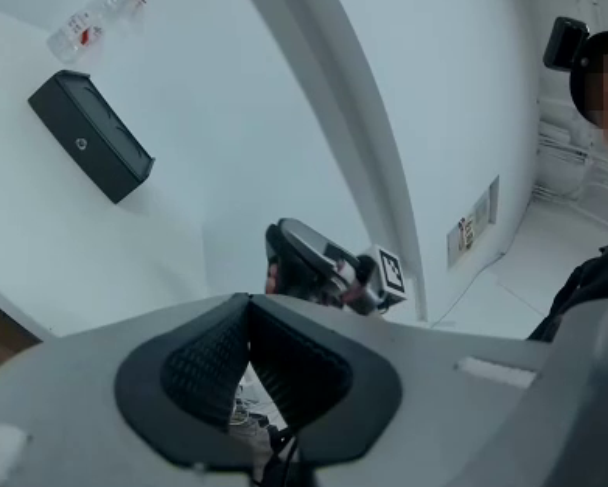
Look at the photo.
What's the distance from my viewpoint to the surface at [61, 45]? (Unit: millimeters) The depth is 226 mm.
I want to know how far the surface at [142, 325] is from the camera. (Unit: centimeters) Depth: 7 cm.
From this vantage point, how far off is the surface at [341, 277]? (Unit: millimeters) Approximately 268 mm.
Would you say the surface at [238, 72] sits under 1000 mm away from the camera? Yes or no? yes
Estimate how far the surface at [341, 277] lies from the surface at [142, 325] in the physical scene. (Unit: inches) The distance is about 9 in.
